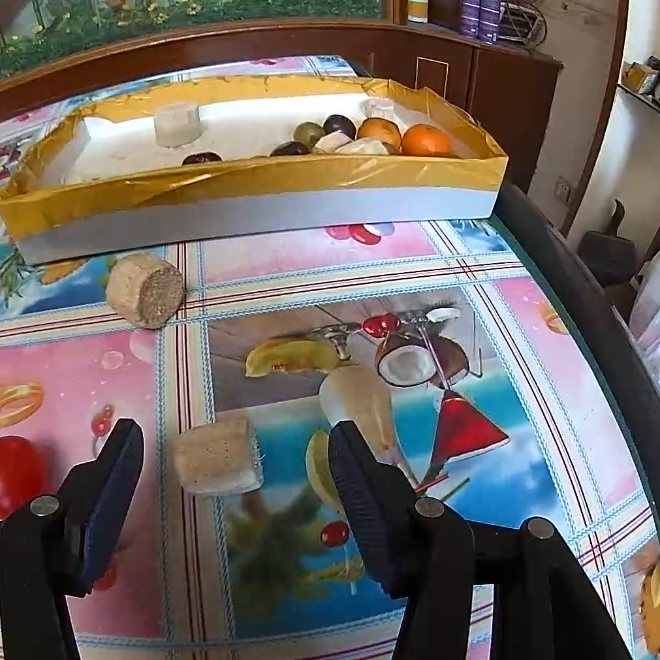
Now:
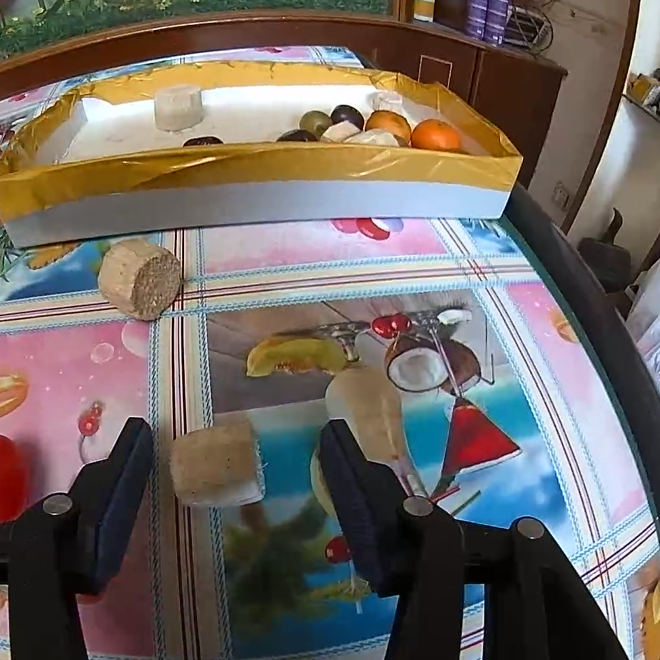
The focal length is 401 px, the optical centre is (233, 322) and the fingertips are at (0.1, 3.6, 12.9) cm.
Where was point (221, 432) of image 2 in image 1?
[221, 427]
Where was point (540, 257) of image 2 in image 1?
[531, 253]
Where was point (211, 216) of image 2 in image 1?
[210, 229]
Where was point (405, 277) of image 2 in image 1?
[396, 279]
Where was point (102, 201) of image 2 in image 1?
[107, 219]
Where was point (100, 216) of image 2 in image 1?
[106, 233]
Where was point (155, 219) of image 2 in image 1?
[158, 233]
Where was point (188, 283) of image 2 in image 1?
[190, 293]
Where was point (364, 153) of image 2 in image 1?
[352, 163]
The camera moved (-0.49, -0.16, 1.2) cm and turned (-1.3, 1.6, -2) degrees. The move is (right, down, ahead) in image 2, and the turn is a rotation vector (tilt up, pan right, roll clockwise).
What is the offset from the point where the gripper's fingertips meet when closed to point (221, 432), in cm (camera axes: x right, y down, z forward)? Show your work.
Same point in image 1: (221, 427)
Lens distortion: small
Without the rotation = (221, 427) rotated by (1.3, -1.6, 2) degrees = (206, 417)
Disparity in x = 206 - 221 = -15 px
Pixels from centre = 206 - 233 = -27 px
Depth = (focal length * move right - pixels from centre * move ahead) / disparity = (401 * (-0.49) - (-27) * 1.2) / (-15) = (-196.49 - (-32.4)) / (-15) = -164.09 / (-15) = 10.9 cm
Right of the camera = (x - centre x) * depth / focal length = (221 - 233) * 10.9 / 401 = -0.3 cm
Down from the camera = (y - centre y) * depth / focal length = (432 - 322) * 10.9 / 401 = 3.0 cm
Offset = (right, down, depth) - fingertips = (-0.3, 3.0, 10.9) - (0.1, 3.6, 12.9) = (-0.4, -0.6, -2.0) cm
Between the fingers? maybe
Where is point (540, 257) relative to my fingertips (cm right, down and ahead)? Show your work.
Same point in image 1: (531, 253)
Lens distortion: too large to triangulate
Estimated depth ≈ 17.4 cm
Right of the camera ≈ 17.2 cm
Down from the camera ≈ -3.6 cm
Offset = (right, down, depth) - fingertips = (17.2, -3.6, 17.4) - (0.1, 3.6, 12.9) = (17.1, -7.2, 4.5) cm
Between the fingers? no
